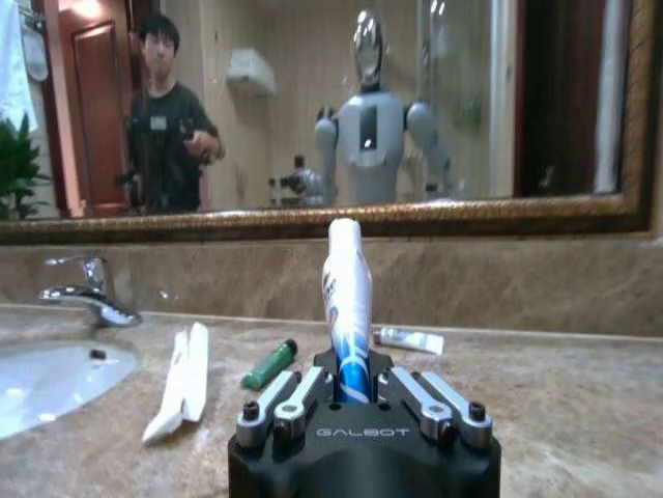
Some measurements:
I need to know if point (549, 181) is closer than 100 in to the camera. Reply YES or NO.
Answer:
YES
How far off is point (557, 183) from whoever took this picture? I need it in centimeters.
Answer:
approximately 140.3 cm
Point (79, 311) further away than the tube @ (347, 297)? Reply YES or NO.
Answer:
YES
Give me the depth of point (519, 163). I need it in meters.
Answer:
approximately 1.565 m
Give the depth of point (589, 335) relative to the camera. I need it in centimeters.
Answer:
approximately 55.5 cm
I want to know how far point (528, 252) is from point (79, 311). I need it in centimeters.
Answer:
approximately 103.2 cm
